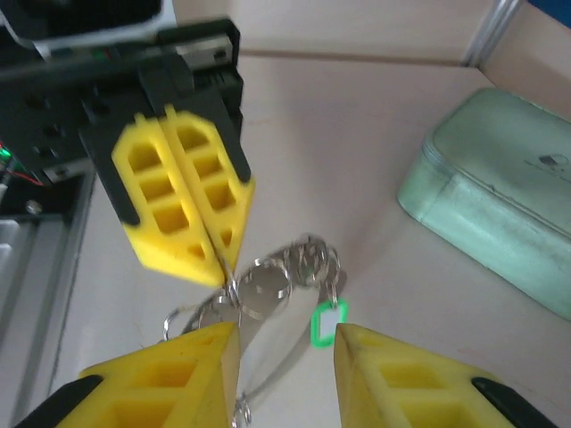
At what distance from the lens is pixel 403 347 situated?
0.250 feet

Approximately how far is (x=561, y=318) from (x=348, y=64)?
525 mm

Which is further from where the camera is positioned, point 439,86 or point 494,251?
point 439,86

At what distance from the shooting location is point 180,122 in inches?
5.08

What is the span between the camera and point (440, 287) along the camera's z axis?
368 mm

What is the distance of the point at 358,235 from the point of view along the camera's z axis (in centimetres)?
39.8

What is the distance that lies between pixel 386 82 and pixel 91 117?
2.012 feet

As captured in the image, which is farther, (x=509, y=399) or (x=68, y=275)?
(x=68, y=275)

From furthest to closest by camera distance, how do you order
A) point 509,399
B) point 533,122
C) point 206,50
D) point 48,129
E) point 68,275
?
point 533,122 > point 68,275 > point 206,50 > point 48,129 > point 509,399

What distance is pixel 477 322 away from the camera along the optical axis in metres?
0.347

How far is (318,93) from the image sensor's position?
0.585 meters

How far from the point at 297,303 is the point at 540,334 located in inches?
9.71

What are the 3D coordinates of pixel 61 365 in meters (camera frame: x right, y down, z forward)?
(-0.176, 0.119, 0.274)

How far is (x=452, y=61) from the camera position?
0.776 metres

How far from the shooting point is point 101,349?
0.285m

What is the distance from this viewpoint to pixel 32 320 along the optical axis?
292mm

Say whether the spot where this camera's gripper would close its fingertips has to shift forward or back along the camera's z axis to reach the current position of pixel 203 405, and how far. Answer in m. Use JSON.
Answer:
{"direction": "back", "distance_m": 0.036}

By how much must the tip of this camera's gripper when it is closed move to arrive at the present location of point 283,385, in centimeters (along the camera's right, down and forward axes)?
(-0.2, 10.7, 19.2)

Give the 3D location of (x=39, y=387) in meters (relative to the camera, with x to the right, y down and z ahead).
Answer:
(-0.185, 0.131, 0.263)

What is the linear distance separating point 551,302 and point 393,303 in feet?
0.551

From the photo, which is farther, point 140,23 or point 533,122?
point 533,122

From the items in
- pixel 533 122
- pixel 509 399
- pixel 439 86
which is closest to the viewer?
pixel 509 399

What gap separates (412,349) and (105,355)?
28.3 cm

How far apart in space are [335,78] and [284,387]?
520 mm

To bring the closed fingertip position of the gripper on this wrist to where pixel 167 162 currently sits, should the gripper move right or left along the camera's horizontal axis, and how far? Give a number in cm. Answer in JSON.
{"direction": "left", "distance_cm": 4.3}

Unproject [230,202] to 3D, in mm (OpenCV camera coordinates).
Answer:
(-21, -4, 136)

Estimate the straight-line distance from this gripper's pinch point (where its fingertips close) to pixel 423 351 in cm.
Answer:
3.5
